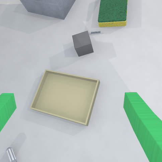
what is distance of the bolt near column 94, row 32 to the camera
A rough figure will do.
Answer:
430 mm
From the camera, how far is the spot at column 41, row 30? A rough figure will do.
Answer:
490 mm
i need the depth for the spot at column 31, row 159
A rough figure will do.
Answer:
349 mm
Give me the direct distance from the tray near column 66, row 96 to the bolt near column 94, row 32. A rough figure will do.
Answer:
189 mm
Along the viewing direction, how far away is the cube near column 82, row 43? A rough figure will do.
Answer:
382 mm
What distance separates the sponge near column 112, row 13 from the camera? A rough figure will do.
Answer:
415 mm
